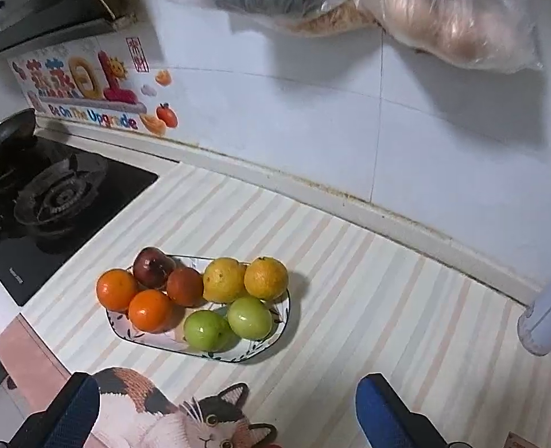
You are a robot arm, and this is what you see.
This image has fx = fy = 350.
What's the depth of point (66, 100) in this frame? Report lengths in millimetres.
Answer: Approximately 896 millimetres
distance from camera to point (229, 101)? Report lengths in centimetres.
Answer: Approximately 58.9 centimetres
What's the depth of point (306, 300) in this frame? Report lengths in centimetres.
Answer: Approximately 50.6 centimetres
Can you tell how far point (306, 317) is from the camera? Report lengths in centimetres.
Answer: Approximately 48.7 centimetres
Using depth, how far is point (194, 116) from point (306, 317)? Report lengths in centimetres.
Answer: Approximately 43.8 centimetres
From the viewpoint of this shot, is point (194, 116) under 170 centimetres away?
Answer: Yep
